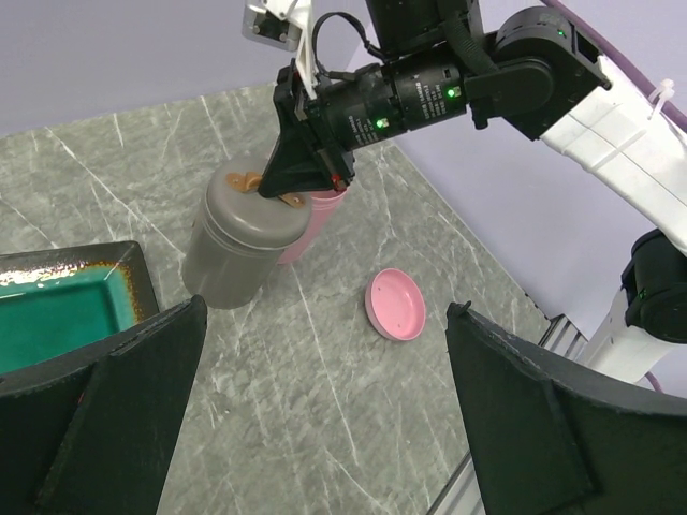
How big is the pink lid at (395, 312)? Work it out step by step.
True size ≈ 11.4 cm
Edges: (395, 269), (395, 340)
Apparent size = 340 − 269 = 71 px
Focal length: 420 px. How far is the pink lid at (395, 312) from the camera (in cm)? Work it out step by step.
Distance = focal length × true size ÷ apparent size = 420 × 11.4 ÷ 71 = 67.4 cm
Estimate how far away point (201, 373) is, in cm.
49.0
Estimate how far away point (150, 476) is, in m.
0.11
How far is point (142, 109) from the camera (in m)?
0.64
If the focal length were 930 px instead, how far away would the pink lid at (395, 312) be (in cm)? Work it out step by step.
Distance = focal length × true size ÷ apparent size = 930 × 11.4 ÷ 71 = 149.3 cm
